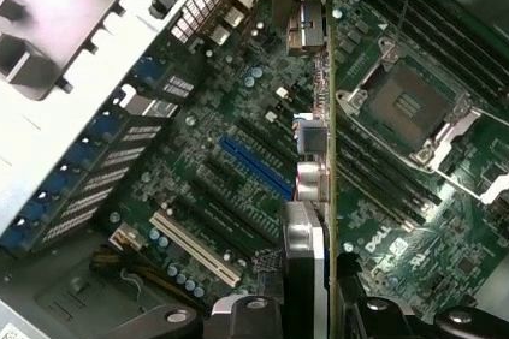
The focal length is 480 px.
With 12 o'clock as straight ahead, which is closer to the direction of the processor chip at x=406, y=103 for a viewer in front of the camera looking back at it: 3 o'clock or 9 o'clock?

9 o'clock.

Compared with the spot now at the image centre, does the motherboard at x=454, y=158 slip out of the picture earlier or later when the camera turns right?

Later.

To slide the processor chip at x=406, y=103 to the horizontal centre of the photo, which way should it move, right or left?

Left.

